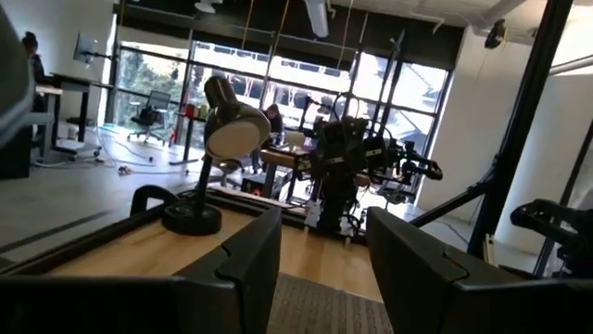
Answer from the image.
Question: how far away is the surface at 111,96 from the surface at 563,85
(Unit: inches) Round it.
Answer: Roughly 241 inches.

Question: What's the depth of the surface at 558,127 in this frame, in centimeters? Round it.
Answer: I'd estimate 330 centimeters.

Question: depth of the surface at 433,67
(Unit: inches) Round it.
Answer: Estimated at 167 inches.

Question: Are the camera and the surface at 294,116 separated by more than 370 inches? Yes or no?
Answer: no

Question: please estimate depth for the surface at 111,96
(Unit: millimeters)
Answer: About 4745 millimeters from the camera.

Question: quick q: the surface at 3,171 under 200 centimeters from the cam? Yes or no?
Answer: no

